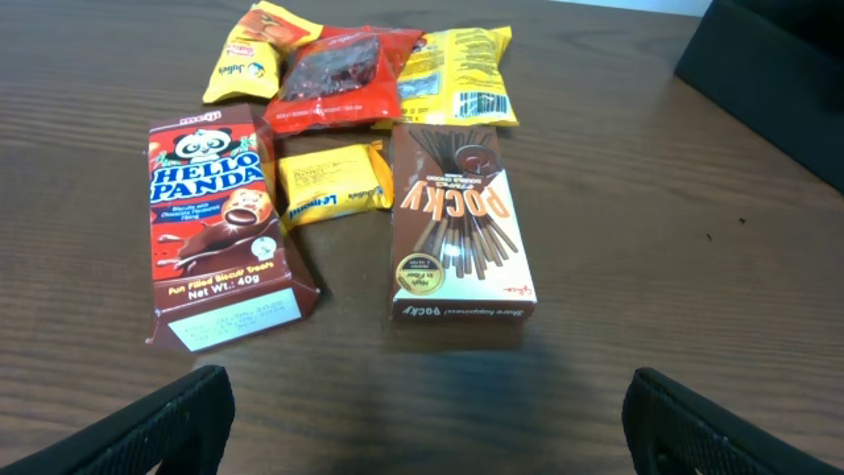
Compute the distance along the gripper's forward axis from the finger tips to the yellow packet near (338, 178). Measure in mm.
184 millimeters
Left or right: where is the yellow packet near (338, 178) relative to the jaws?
left
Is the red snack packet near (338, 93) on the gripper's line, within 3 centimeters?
no
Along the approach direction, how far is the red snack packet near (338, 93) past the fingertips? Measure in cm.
25.1 centimeters
